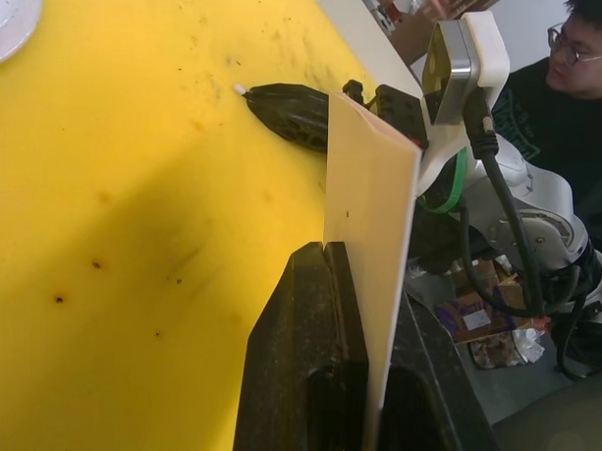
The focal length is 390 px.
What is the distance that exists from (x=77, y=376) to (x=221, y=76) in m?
0.164

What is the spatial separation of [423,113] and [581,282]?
0.175 m

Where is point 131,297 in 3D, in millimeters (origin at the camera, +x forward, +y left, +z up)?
(123, 54, -23)

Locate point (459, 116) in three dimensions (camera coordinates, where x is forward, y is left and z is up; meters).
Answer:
(0.197, -0.081, 0.056)

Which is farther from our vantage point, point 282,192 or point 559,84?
point 559,84

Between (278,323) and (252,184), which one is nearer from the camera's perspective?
(278,323)

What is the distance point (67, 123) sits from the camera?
0.133m

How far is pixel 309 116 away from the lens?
224 mm

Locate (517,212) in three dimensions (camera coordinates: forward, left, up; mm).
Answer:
(171, -97, 6)

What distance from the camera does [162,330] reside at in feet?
0.415

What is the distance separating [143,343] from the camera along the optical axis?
0.121 metres

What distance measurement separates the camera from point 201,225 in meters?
0.158

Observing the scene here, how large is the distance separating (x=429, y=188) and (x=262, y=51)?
14.3cm

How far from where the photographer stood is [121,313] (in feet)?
0.391

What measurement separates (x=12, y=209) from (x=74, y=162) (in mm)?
26

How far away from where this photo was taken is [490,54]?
0.177 metres

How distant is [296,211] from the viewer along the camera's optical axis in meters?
0.210

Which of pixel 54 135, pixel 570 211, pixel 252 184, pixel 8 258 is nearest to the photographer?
pixel 8 258

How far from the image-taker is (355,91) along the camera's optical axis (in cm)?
24.0

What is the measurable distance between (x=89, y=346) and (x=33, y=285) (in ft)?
0.074

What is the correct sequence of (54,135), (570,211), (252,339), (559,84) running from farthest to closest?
(559,84), (570,211), (54,135), (252,339)

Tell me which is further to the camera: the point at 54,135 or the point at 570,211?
the point at 570,211

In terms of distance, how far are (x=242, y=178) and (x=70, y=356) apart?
0.108 m
